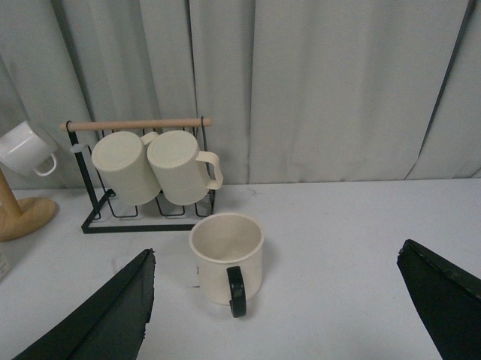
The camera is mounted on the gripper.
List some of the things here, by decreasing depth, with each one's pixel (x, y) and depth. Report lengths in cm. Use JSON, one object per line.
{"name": "wooden mug stand", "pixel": [18, 219], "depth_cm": 54.3}
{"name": "black metal dish rack", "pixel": [178, 221], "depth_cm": 53.9}
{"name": "white mug", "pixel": [24, 148], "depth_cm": 48.2}
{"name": "white mug", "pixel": [227, 247], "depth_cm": 43.8}
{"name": "white mug", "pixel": [119, 157], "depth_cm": 42.5}
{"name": "white mug", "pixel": [176, 158], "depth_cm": 42.4}

